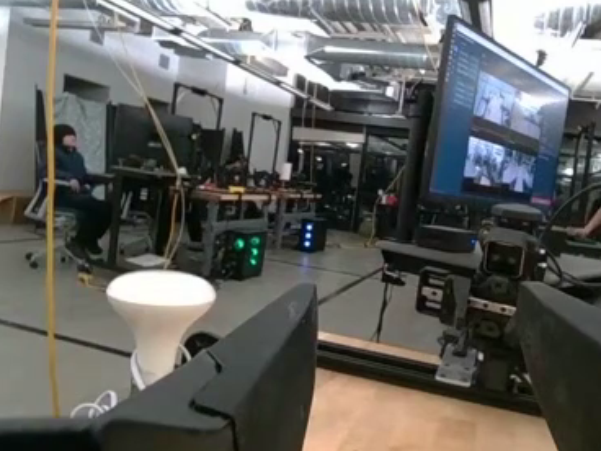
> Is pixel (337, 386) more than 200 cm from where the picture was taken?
no
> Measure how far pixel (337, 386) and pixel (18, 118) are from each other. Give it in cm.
It comes to 638.5 cm.
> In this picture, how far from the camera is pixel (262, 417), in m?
Its depth is about 0.071 m.
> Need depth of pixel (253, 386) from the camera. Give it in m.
Depth: 0.068 m.
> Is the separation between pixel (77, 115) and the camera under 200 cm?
no
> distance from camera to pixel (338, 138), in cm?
About 597.7 cm.
